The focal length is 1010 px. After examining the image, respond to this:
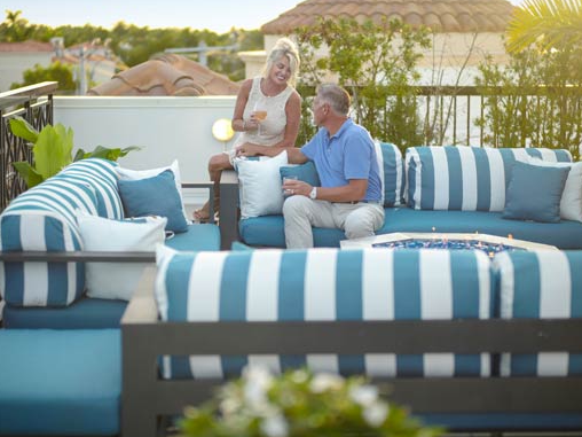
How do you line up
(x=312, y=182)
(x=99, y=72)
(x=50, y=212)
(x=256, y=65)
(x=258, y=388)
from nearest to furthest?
(x=258, y=388) → (x=50, y=212) → (x=312, y=182) → (x=256, y=65) → (x=99, y=72)

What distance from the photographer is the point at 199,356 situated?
100 inches

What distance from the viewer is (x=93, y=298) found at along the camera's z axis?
12.4 ft

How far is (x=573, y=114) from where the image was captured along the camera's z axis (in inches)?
317

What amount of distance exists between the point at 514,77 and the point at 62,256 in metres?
5.51

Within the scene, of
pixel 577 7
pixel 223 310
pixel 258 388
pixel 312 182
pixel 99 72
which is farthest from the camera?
pixel 99 72

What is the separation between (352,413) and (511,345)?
1213 mm

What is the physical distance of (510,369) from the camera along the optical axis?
8.68ft

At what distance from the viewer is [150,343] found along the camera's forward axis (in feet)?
8.28

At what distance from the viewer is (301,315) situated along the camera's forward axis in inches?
101

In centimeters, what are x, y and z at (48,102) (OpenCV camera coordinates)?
(-203, -97, 841)

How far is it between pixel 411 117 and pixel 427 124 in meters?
0.47

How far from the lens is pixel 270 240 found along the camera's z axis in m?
5.71

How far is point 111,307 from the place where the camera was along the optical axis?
146 inches

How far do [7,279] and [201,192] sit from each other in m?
5.97

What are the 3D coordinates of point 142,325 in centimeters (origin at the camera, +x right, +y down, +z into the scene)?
(-37, 27, 252)

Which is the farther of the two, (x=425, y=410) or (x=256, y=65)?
(x=256, y=65)

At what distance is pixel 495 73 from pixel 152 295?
5.76m

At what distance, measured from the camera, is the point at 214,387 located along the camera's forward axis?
2559 mm

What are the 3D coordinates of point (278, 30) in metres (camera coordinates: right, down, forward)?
(-0.18, -2.88, 15.43)

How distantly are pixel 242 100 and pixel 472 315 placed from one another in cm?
420

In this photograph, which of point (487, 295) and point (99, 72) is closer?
point (487, 295)

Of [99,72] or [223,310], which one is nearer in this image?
[223,310]
